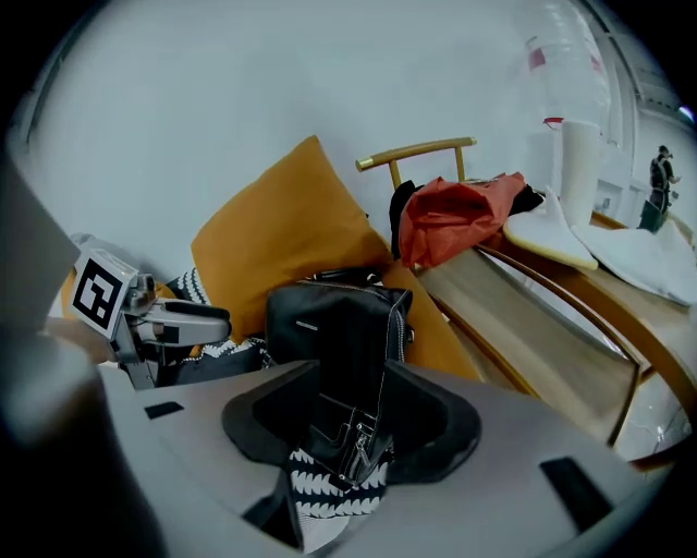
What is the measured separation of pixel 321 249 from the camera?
33.2 cm

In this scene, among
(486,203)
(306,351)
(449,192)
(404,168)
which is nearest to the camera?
(486,203)

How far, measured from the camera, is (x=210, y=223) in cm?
37.3

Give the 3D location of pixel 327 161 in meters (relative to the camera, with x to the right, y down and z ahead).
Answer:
(-0.057, -0.289, 0.352)

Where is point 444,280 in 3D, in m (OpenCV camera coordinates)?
(0.275, 0.003, 0.441)

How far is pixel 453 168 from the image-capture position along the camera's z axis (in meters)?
0.380

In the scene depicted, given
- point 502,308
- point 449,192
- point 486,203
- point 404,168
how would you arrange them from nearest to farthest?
1. point 486,203
2. point 449,192
3. point 502,308
4. point 404,168

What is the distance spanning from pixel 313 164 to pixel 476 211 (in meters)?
0.353

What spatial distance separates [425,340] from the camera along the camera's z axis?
212 millimetres

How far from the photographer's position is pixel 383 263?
0.361 m

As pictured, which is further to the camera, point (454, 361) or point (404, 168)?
point (404, 168)

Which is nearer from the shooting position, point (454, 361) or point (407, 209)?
point (454, 361)

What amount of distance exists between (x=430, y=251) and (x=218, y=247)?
1.612 feet

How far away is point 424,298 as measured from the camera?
281 mm

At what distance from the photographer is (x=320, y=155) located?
34.8cm

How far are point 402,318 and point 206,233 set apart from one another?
0.540m

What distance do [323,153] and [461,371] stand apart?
52.1 centimetres

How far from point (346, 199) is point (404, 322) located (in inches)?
10.98

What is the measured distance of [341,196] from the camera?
0.336 m

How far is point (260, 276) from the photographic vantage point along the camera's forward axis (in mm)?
347

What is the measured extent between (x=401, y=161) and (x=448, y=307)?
1.262 feet

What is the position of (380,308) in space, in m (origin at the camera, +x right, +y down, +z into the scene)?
(0.034, 0.033, 0.182)
